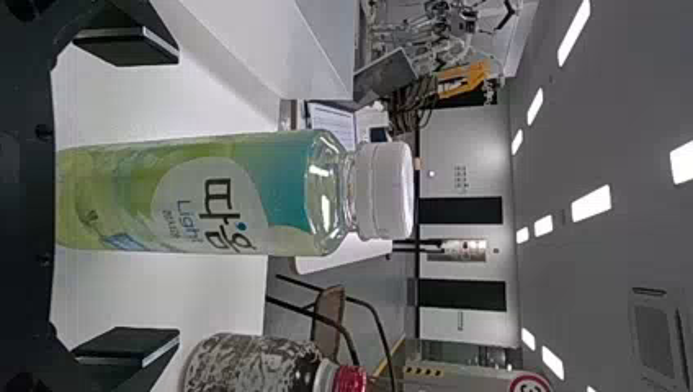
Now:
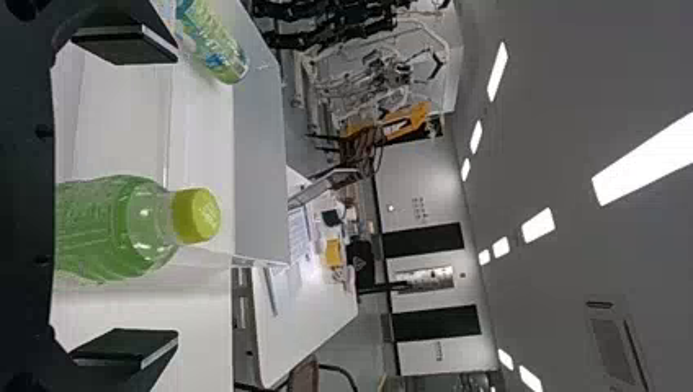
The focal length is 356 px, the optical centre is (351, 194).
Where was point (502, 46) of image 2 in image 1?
[585, 3]
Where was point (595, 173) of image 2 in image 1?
[675, 147]
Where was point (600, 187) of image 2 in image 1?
[678, 162]
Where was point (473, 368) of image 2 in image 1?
[492, 343]
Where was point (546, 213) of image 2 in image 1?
[604, 190]
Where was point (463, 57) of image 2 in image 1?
[535, 14]
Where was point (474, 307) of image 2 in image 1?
[503, 284]
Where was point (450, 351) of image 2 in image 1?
[472, 323]
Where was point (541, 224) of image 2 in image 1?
[595, 203]
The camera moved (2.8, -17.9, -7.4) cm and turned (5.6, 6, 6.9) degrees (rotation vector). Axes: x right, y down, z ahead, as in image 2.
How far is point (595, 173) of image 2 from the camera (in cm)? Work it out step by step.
In image 1: (675, 147)
Lens distortion: small
With the camera's turn undone = (675, 147) rotated by (-5.6, -6, -6.9) degrees = (604, 152)
Parallax in y = 152 - 173 = -21 px
Pixels from centre = 152 - 194 = -42 px
Depth = (focal length * move down - pixels from centre * move ahead) / parallax = (356 * (-17.9) - (-42) * (-7.4)) / (-21) = (-6372.4 - 310.8) / (-21) = -6683.2 / (-21) = 318.2 cm
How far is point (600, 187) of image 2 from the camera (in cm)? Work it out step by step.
In image 1: (678, 162)
Lens distortion: small
With the camera's turn undone = (678, 162) rotated by (-5.6, -6, -6.9) degrees = (609, 165)
Parallax in y = 165 - 187 = -22 px
Pixels from centre = 165 - 194 = -29 px
Depth = (focal length * move down - pixels from centre * move ahead) / parallax = (356 * (-17.9) - (-29) * (-7.4)) / (-22) = (-6372.4 - 214.6) / (-22) = -6587 / (-22) = 299.4 cm
